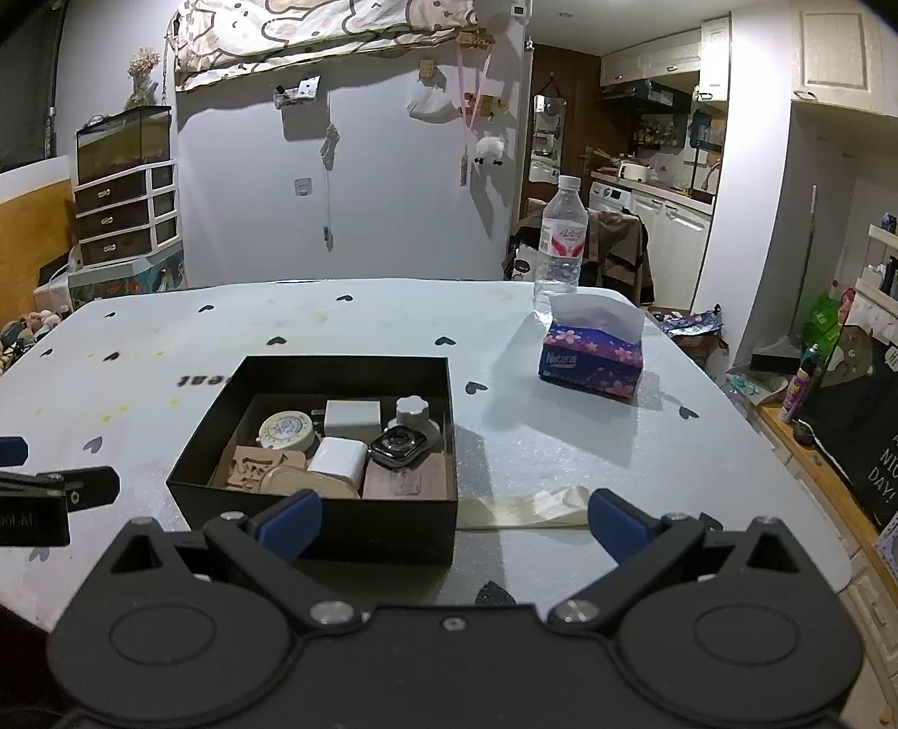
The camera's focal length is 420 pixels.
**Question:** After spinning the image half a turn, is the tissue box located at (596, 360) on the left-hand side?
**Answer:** Yes.

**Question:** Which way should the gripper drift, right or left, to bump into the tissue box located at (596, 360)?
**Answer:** Right.

